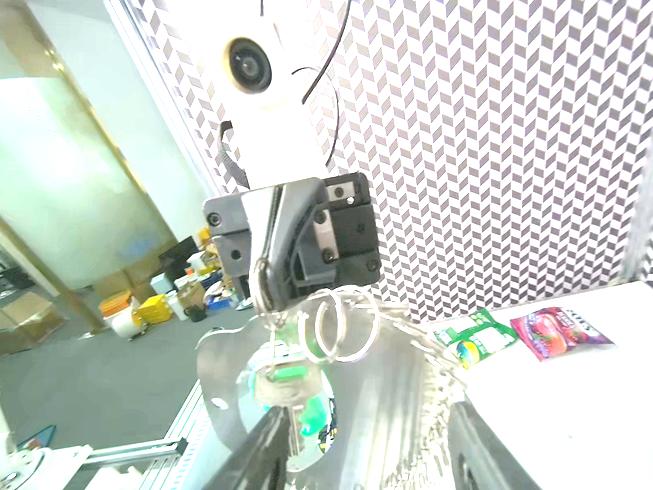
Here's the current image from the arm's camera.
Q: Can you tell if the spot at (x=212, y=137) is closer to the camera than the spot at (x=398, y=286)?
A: Yes.
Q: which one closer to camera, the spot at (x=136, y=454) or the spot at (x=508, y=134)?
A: The spot at (x=508, y=134).
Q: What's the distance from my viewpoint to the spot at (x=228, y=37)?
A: ~13.6 cm.
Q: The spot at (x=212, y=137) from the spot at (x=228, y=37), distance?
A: ~51.0 cm.
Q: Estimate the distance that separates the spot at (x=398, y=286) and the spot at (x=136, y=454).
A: ~74.7 cm.
